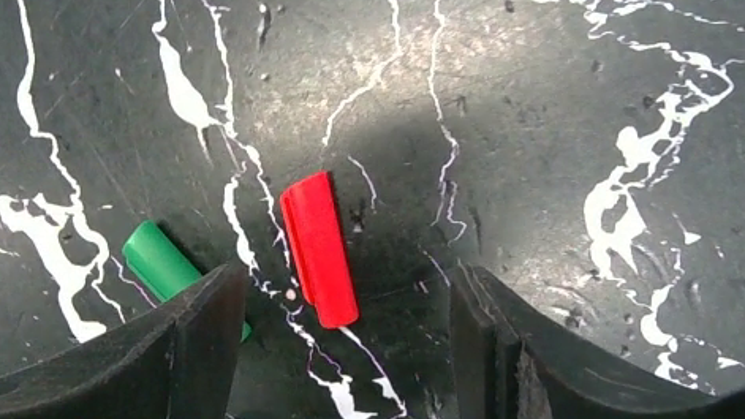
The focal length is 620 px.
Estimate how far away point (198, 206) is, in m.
0.175
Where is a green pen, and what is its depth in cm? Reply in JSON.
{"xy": [154, 260], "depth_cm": 16.6}
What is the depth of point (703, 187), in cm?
17.3
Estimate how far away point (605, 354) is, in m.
0.091
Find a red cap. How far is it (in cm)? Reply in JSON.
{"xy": [306, 201], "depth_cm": 16.4}
